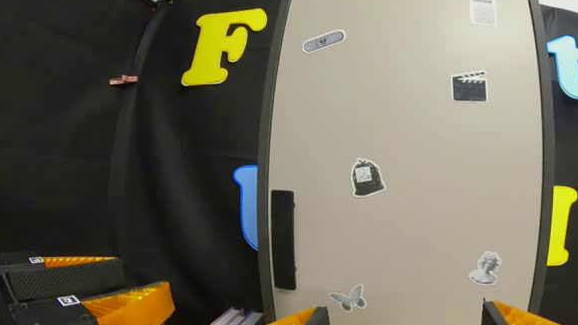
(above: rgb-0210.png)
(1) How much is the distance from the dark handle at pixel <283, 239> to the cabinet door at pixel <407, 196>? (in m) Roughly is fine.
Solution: 0.17
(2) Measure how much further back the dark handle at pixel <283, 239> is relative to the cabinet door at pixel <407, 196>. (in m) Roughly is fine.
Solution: 0.06
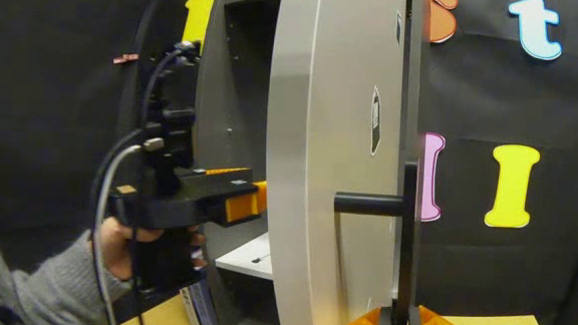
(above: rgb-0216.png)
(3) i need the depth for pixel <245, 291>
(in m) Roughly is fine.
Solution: 0.66
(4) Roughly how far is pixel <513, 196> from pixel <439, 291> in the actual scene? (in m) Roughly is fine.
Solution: 0.39
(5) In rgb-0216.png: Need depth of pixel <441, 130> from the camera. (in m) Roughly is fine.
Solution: 0.79
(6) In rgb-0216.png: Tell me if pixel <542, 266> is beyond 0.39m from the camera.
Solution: yes
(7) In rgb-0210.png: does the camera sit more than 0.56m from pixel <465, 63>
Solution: no
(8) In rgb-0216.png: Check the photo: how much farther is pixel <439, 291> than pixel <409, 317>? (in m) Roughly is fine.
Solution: 0.69
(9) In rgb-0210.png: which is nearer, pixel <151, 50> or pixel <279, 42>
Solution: pixel <279, 42>
